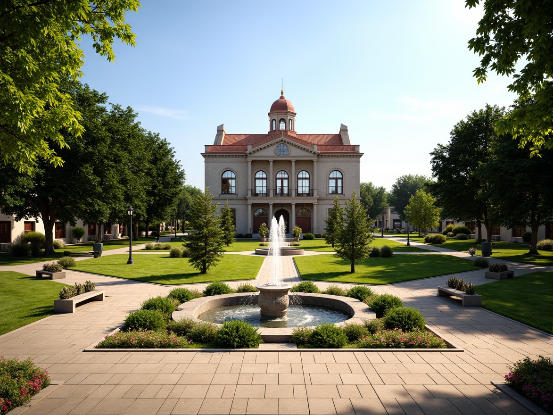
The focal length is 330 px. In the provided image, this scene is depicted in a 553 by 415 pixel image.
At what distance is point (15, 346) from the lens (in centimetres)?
823

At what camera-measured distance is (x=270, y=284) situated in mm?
11680

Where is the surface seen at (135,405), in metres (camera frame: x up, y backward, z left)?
(-3.23, -5.36, 2.31)

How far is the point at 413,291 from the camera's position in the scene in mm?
15281

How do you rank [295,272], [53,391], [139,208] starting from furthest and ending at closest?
[139,208] > [295,272] > [53,391]

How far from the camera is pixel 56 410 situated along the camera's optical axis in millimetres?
5196

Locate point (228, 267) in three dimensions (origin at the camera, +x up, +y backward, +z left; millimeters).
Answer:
(-3984, -21763, 3166)

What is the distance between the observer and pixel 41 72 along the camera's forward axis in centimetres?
750

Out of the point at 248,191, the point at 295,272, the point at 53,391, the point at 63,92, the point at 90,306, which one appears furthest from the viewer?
the point at 248,191

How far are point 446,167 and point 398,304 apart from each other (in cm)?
3371

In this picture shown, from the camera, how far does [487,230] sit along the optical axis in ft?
123

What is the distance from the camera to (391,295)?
1118 cm

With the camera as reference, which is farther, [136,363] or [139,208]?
[139,208]

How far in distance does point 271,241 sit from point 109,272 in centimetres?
2252

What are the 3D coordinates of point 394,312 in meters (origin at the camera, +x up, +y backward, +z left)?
(-3.00, -9.39, -3.37)

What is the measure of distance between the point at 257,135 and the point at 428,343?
5643 centimetres

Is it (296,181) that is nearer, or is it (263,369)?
(263,369)

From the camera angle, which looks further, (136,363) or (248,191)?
(248,191)

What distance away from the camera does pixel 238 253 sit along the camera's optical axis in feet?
100

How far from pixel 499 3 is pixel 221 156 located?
49.2 metres

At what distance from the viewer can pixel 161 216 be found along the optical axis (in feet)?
158

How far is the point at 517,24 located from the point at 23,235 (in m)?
44.0

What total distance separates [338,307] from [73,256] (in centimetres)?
2561
